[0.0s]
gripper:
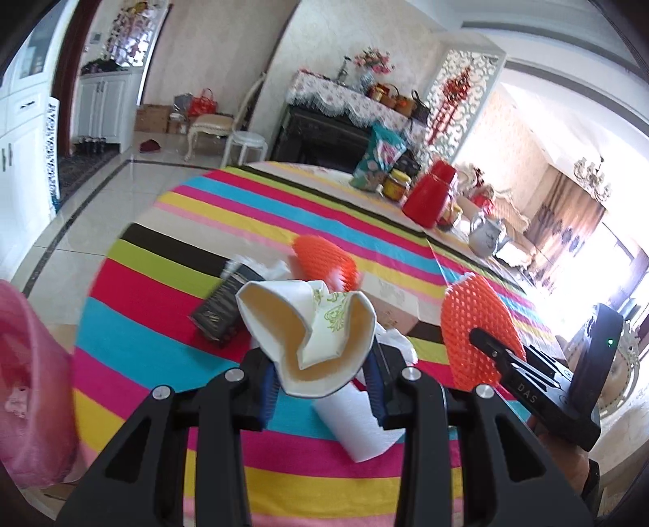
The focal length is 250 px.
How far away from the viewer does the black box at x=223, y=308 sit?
~9.1 inches

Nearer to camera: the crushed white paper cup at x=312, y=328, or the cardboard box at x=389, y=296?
the crushed white paper cup

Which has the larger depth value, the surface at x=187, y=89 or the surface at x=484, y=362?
the surface at x=187, y=89

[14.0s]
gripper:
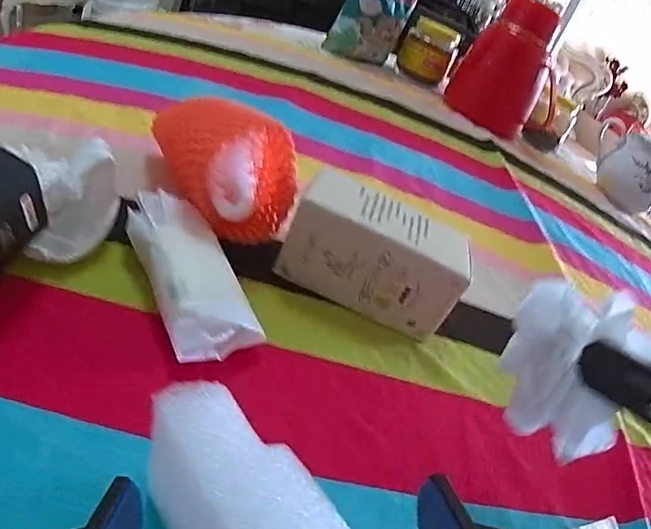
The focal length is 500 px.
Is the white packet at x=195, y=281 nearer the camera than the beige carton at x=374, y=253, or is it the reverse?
the white packet

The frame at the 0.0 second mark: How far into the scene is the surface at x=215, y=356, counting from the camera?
~9.2 inches

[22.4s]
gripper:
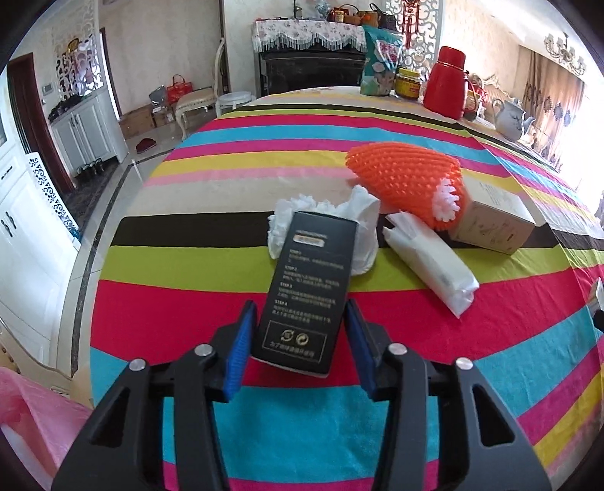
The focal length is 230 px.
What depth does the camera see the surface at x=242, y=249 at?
~7.5 inches

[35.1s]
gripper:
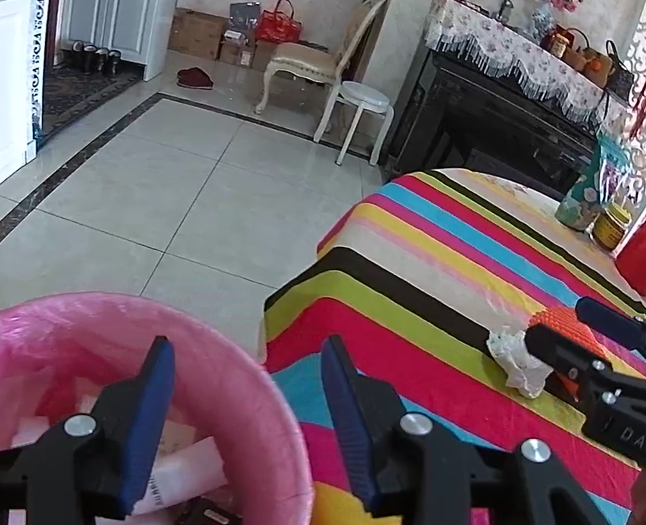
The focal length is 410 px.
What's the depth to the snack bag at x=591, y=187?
~32.1 inches

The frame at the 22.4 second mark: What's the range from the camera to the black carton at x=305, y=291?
~4.5 inches

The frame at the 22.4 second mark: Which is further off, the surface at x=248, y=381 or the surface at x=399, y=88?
the surface at x=399, y=88

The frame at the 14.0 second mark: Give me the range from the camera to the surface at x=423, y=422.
~9.3 inches

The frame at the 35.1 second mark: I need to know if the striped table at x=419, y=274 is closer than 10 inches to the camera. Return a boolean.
false

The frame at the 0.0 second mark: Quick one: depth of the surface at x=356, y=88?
~81.7 inches

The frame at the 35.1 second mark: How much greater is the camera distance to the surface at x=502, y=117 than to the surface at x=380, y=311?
~74.8 inches

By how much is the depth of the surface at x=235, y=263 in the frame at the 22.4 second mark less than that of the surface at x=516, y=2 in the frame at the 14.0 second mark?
19.1 inches

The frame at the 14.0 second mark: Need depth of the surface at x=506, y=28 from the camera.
~26.8 inches

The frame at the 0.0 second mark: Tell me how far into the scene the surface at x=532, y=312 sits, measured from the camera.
~27.8 inches

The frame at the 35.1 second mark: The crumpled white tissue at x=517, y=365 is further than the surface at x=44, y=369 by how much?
~5.6 inches

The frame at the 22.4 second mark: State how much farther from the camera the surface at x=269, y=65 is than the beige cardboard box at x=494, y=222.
~54.6 inches

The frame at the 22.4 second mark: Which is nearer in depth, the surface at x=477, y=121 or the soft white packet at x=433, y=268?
the soft white packet at x=433, y=268

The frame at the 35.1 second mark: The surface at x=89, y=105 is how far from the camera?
~81.8 inches

